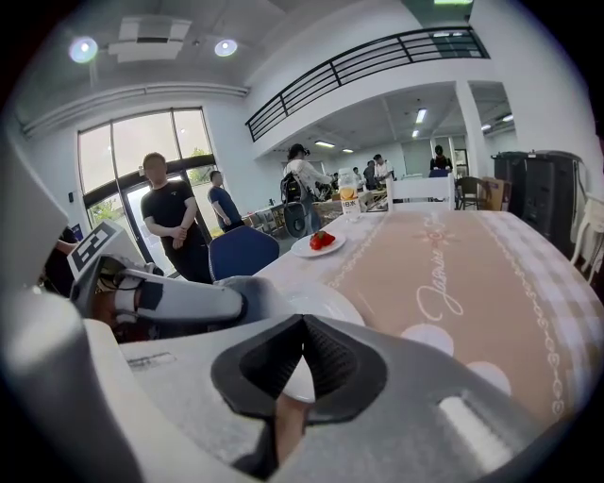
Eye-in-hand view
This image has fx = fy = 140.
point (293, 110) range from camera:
2.7 m
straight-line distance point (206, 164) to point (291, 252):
4.3 m
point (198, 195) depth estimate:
3.1 m
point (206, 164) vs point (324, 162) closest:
Point (206, 164)
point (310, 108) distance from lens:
2.5 m
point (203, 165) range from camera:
3.1 m
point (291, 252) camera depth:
0.4 m
